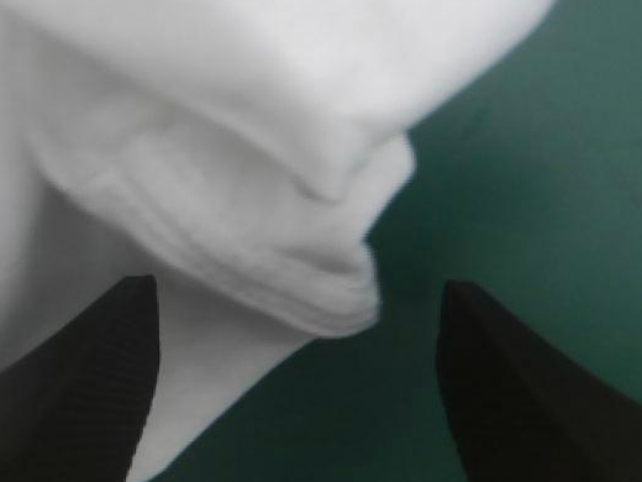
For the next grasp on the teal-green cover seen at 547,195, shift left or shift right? right
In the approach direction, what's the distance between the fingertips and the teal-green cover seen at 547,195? 19 mm
